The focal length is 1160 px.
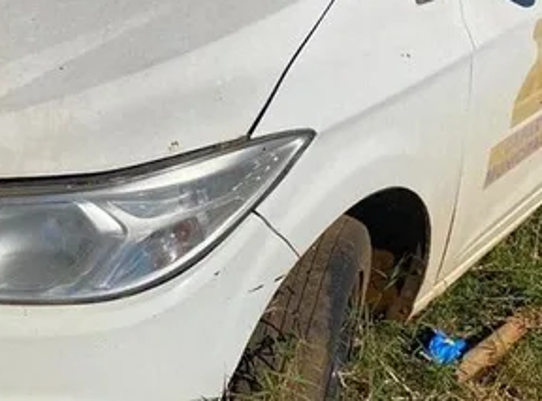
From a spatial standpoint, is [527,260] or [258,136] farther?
[527,260]

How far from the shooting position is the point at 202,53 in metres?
2.24

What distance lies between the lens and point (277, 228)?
2228 millimetres

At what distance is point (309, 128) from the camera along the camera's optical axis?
7.45ft

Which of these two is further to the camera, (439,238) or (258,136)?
(439,238)

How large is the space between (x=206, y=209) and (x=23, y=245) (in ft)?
1.11

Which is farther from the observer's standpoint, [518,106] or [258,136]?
[518,106]

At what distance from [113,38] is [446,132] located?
33.4 inches

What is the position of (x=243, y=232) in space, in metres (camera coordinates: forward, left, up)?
(2.16, 0.05, -0.06)

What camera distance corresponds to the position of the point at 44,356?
2048mm

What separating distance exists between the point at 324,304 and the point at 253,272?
41 centimetres

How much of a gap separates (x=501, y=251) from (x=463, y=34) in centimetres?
132

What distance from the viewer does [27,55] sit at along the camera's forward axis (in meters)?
2.20

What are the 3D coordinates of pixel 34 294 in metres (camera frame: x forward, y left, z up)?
(2.04, 0.42, -0.17)

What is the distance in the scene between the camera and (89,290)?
2059 mm

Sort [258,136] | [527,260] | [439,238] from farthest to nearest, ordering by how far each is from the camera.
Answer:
[527,260], [439,238], [258,136]

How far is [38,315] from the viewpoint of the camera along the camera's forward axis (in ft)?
6.67

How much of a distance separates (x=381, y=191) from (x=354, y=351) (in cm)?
53

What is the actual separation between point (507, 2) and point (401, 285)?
2.46 feet

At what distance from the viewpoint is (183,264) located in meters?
2.10

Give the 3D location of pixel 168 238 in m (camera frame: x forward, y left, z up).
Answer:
(2.11, 0.19, -0.07)

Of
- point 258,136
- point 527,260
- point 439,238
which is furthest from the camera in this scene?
point 527,260

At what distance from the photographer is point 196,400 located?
2.23 m
